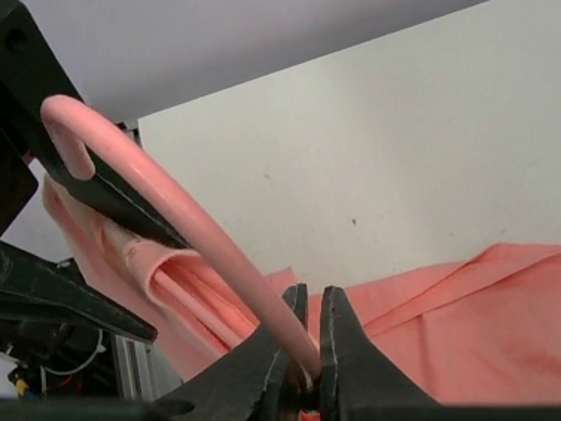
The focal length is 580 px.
The spot at (139, 262) and the spot at (142, 107): which is further from the camera? Return JSON.
Answer:
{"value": "spot at (142, 107)"}
The spot at (456, 332) and the spot at (100, 48): which is further from the camera? Return JSON.
Answer:
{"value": "spot at (100, 48)"}
The spot at (512, 328) and the spot at (552, 20): which is further from the camera? Return JSON.
Answer:
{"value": "spot at (552, 20)"}
More than 8 inches between the camera and the spot at (30, 179)? Return JSON.
Answer:
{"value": true}
How much distance lies between the spot at (100, 48) and the spot at (552, 20), point to point? (in inches) Return JSON.
Answer:
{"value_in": 21.8}
If you stretched a string from the spot at (456, 332) straight to the spot at (30, 179), how long would it be? (in inches) Return JSON.
Answer:
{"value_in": 15.6}
Between the spot at (142, 107) and the spot at (139, 262), how far is it? (in inches) Return JSON.
Answer:
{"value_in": 24.1}
